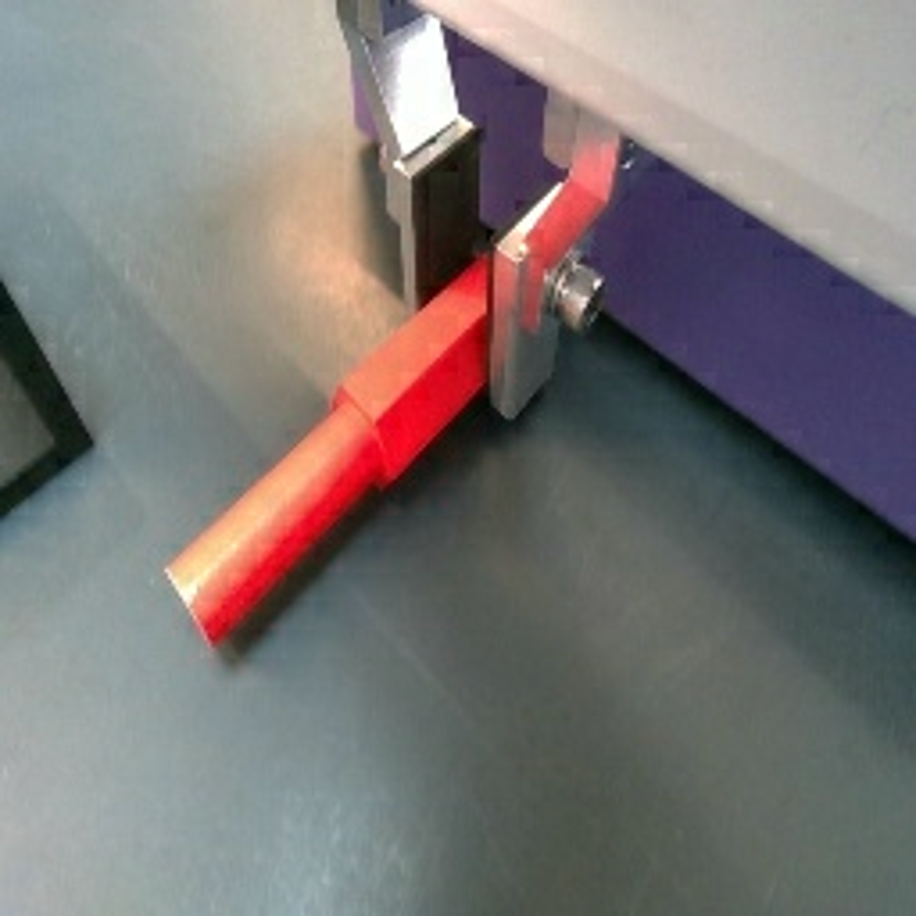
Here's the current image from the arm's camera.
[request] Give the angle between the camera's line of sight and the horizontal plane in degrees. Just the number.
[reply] 53
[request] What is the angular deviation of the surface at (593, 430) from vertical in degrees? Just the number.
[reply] 90
